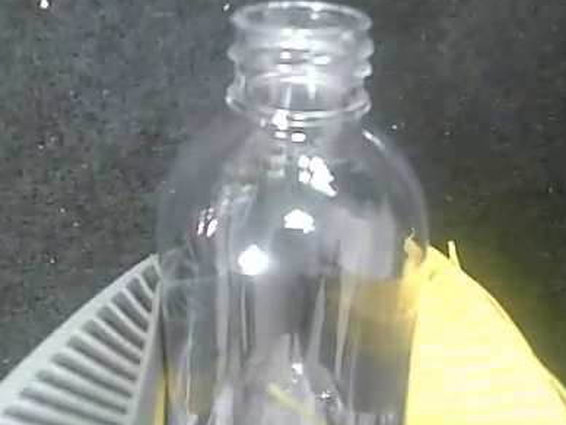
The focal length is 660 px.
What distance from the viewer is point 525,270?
130mm

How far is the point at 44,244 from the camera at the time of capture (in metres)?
0.134

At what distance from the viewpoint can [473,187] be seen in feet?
0.407

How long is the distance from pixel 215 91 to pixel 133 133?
0.018 metres

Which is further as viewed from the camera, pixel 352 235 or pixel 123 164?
pixel 123 164

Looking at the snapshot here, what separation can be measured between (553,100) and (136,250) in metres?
0.084

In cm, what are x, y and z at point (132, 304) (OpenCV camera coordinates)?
(-2.5, 1.5, 10.9)

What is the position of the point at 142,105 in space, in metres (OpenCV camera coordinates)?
(-0.026, -0.020, 0.122)

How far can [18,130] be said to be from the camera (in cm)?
12.5

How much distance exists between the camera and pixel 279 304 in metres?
0.101

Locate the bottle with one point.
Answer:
(288, 197)

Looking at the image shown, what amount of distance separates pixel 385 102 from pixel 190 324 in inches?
2.04

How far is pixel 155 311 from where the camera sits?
0.360ft

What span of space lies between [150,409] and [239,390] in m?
0.014

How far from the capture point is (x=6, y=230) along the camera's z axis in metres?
0.133

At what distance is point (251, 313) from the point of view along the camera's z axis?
0.101 m
